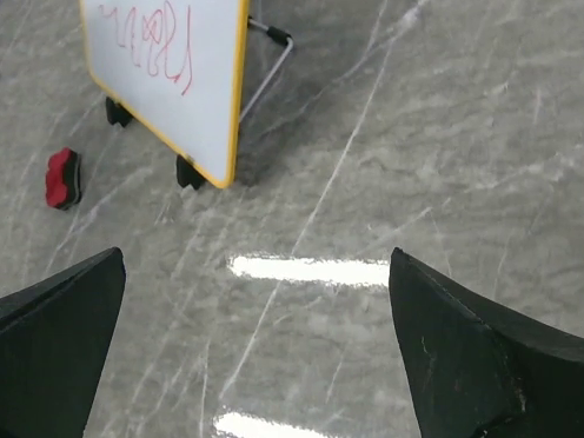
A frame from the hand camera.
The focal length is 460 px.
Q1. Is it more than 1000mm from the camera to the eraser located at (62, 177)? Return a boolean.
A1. False

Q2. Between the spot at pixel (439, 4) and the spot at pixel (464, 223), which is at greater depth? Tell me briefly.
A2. My answer is the spot at pixel (439, 4).

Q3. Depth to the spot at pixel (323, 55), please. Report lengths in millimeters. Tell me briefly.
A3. It's about 422mm away.

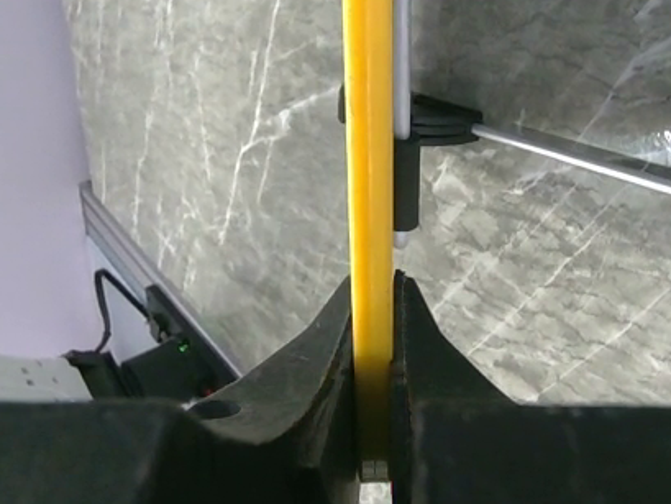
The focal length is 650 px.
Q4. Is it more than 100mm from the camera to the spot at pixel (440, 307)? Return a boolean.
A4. True

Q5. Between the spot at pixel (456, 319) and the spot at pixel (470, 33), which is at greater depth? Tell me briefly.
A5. My answer is the spot at pixel (456, 319).

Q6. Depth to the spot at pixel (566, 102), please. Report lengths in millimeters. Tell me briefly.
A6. It's about 231mm away.

